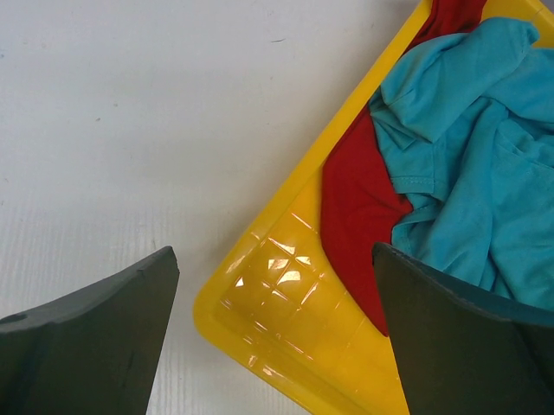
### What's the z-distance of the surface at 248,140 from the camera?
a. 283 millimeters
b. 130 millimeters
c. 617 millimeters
a

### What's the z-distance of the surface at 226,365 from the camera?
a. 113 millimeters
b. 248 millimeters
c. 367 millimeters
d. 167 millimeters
b

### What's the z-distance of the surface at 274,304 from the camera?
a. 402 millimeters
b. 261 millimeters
b

